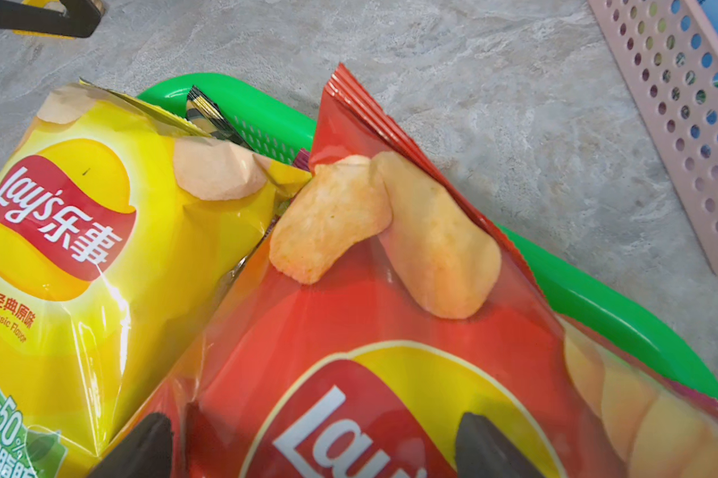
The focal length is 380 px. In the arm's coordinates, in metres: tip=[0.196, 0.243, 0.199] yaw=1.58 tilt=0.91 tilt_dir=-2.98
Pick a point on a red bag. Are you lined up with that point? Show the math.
Red bag: at (374, 324)
Going straight down, the gripper lands at: (316, 430)
Gap right in the picture ≈ 0.015 m
Gap up in the picture ≈ 0.022 m
Picture right, in the arm's axes = (cos(yaw), sin(yaw)) = (cos(1.58), sin(1.58)) = (-0.009, 1.000)
Picture up, in the arm's axes = (-sin(yaw), cos(yaw)) = (-1.000, -0.009)
Move = gap right × picture right + gap up × picture up = 0.015 × (-0.009, 1.000) + 0.022 × (-1.000, -0.009) = (-0.022, 0.015) m
New position = tip + move = (0.196, 0.243) + (-0.022, 0.015) = (0.174, 0.258) m
Distance to move = √((-0.022)² + 0.015²) = 0.027 m
Lined up (within 0.02 m)? 0.027 ≥ 0.02, so no
